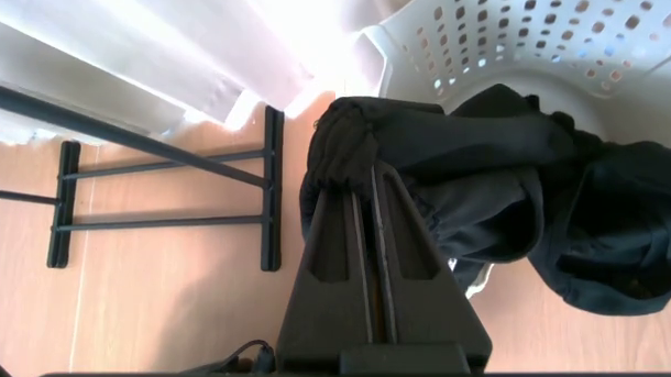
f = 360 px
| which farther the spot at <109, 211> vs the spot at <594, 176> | the spot at <109, 211> |
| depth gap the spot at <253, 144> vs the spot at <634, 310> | 22 in |
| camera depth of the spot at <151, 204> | 41 in |
